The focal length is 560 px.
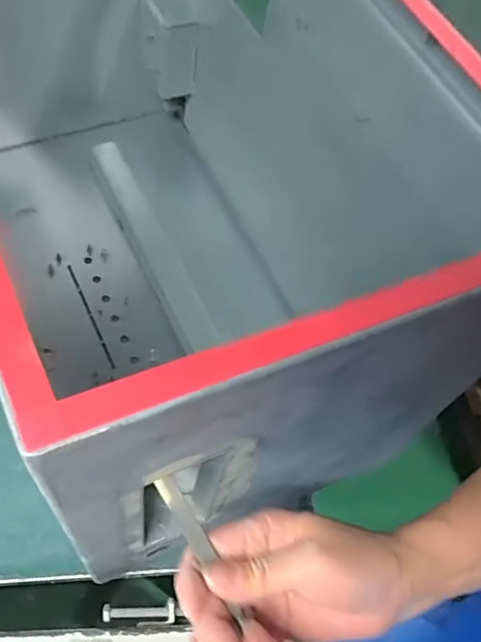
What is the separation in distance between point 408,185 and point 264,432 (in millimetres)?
241

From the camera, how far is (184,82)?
693 millimetres

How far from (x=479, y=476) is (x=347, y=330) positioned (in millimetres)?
144

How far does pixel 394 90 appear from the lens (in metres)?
0.430

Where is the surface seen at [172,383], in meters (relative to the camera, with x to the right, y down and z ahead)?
(-0.028, 0.027, 0.214)

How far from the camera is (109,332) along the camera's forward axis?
23.06 inches

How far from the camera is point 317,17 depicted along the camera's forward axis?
0.485m

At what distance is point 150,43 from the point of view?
26.33 inches

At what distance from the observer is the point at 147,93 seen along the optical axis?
711 mm

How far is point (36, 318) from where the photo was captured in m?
0.573

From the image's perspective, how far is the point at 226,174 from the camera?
0.671 meters

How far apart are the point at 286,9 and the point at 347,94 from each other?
8.7 cm

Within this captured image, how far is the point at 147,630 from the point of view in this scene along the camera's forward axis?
16.26 inches

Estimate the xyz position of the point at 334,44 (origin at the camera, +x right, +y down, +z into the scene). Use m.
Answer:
(0.067, -0.200, 0.485)

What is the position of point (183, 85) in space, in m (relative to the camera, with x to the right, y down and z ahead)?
(-0.072, -0.254, 0.695)

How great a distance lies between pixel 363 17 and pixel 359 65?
3.3cm
